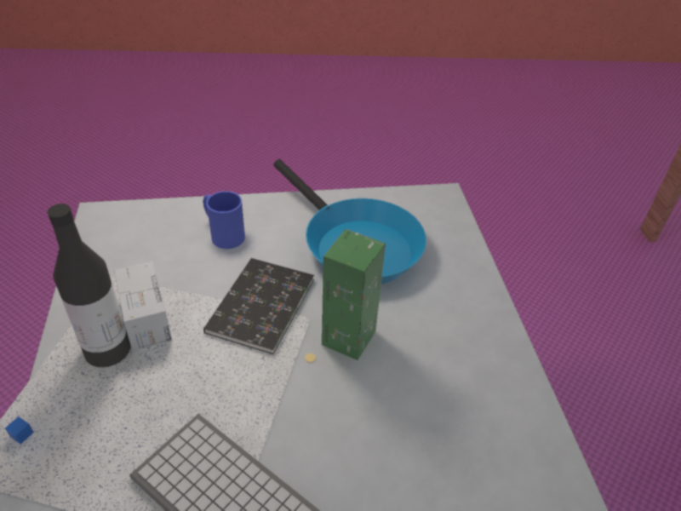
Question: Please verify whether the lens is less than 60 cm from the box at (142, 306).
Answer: No.

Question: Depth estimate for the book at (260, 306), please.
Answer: About 112 cm.

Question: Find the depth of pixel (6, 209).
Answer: About 254 cm.

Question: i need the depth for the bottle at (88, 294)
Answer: About 91 cm.

